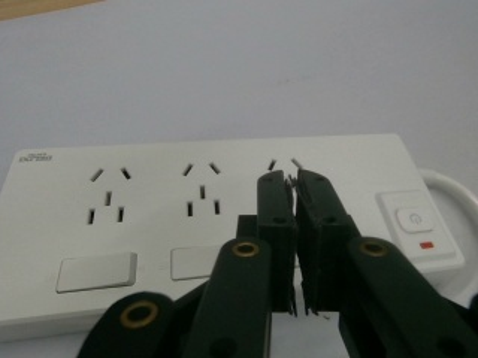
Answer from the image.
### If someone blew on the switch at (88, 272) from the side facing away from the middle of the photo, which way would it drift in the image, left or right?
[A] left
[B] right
[B] right

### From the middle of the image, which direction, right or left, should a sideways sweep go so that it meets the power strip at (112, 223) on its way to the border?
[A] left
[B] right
[A] left

